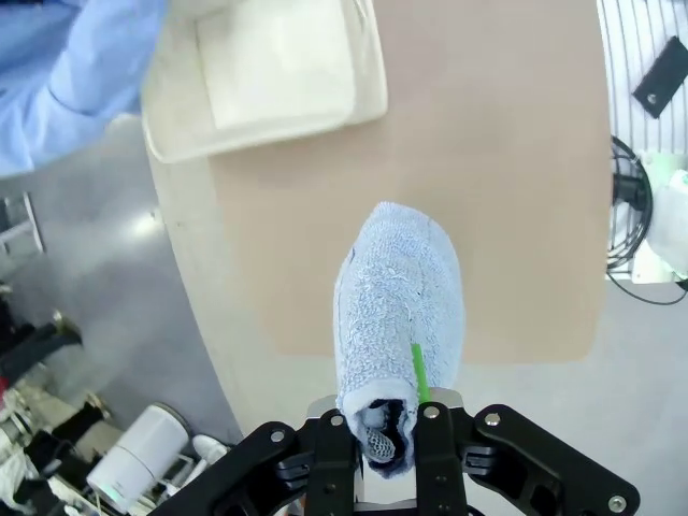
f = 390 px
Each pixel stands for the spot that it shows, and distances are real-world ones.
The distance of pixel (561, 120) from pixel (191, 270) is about 6 feet.
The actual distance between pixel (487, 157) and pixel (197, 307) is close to 6 feet.
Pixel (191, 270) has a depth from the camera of 6 feet.
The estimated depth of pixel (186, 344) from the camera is 7 feet.
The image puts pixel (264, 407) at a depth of 7 feet.
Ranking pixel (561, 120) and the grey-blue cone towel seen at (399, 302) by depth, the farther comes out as pixel (561, 120).
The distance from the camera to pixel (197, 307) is 7 feet.
